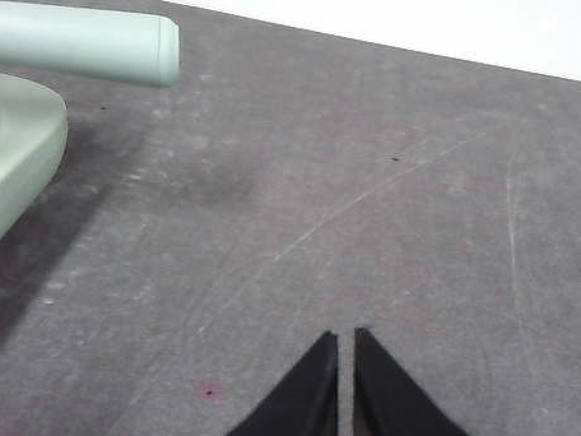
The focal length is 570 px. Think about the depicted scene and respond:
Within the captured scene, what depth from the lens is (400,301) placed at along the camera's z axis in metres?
0.316

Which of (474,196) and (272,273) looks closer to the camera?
(272,273)

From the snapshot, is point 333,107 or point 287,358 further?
point 333,107

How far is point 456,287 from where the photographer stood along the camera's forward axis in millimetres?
333

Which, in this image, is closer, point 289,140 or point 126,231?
point 126,231

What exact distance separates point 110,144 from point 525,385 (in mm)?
304

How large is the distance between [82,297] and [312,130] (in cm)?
24.6

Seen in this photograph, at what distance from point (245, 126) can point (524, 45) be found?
397 mm

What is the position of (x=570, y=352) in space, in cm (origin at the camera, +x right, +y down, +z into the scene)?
(15.1, 7.3, 30.0)

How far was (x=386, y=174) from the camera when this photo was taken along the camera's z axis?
0.431 m

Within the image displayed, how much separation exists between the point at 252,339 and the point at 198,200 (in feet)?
0.390

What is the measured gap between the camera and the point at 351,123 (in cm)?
49.7

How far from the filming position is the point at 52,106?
322 millimetres

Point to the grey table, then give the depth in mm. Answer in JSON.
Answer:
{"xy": [436, 227], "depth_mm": 381}

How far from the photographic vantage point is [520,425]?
258 millimetres

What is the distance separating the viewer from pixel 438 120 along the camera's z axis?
0.528 metres

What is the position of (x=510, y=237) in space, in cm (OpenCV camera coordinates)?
(15.1, 1.4, 38.3)

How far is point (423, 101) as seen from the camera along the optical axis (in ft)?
1.846
